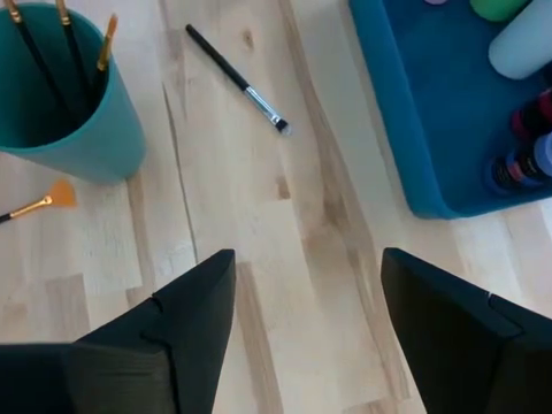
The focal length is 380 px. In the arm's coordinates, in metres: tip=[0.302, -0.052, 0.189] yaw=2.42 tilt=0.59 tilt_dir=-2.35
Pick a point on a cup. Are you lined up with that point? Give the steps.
Cup: pixel (4, 109)
Going straight down, the gripper lands at: (286, 284)
Offset right in the image: about -0.178 m
Offset up in the image: about 0.101 m
Image right, in the arm's axes = (cos(yaw), sin(yaw)) = (cos(2.42), sin(2.42)) = (-0.751, 0.661)
Image up, in the arm's axes = (-sin(yaw), cos(yaw)) = (-0.661, -0.751)
Move = offset right * image right + offset up * image up = -0.178 * (-0.751, 0.661) + 0.101 * (-0.661, -0.751) = (0.067, -0.194) m
Target = tip + move = (0.302, -0.052) + (0.067, -0.194) = (0.369, -0.246) m
Length of the move = sqrt(0.067^2 + (-0.194)^2) = 0.205 m
Lined up (within 0.02 m)? 0.205 >= 0.02, so no
